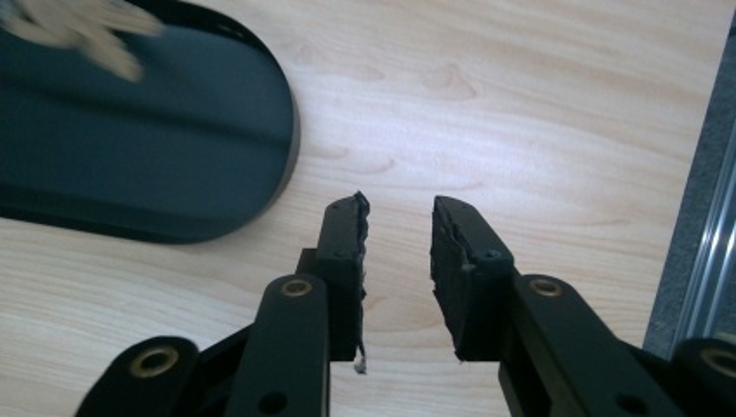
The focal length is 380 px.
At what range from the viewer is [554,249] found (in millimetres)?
276

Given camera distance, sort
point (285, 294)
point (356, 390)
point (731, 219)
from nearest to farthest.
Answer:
point (285, 294) < point (356, 390) < point (731, 219)

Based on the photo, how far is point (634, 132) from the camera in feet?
0.898

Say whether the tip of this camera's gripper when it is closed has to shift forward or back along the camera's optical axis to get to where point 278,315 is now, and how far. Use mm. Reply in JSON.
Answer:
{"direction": "back", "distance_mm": 49}

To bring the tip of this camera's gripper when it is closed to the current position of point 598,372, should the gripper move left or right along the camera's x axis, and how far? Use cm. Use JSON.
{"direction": "right", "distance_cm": 2.3}

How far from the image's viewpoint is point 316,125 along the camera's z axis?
0.876 feet

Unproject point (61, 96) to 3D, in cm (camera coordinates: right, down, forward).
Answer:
(-21.0, -7.7, 25.7)

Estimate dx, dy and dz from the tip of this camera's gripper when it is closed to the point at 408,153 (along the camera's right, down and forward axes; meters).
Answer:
(0.021, -0.045, 0.157)

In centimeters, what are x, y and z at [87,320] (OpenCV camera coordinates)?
(-19.9, 8.0, 26.7)

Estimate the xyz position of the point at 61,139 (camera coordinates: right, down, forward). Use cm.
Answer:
(-21.1, -4.7, 25.8)

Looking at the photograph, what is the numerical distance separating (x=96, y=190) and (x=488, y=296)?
28.4cm

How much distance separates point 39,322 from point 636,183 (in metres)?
0.442

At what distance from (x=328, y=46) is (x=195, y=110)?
0.103 meters

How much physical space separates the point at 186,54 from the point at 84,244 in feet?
0.497

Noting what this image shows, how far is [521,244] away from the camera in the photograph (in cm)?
27.5

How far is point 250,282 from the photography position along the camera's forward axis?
27.0 cm

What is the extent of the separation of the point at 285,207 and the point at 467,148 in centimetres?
13.7

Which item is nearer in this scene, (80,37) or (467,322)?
(467,322)

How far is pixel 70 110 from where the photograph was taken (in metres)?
0.258

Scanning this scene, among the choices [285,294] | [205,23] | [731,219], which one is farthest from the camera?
[731,219]

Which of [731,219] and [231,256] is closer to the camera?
[231,256]

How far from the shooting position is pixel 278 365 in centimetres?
5.3

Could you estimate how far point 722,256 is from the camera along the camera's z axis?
104.1 centimetres

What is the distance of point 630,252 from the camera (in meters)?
0.278

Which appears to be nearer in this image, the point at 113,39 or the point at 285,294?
the point at 285,294

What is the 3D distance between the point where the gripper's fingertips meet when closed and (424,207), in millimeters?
162

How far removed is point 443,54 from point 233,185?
0.175m
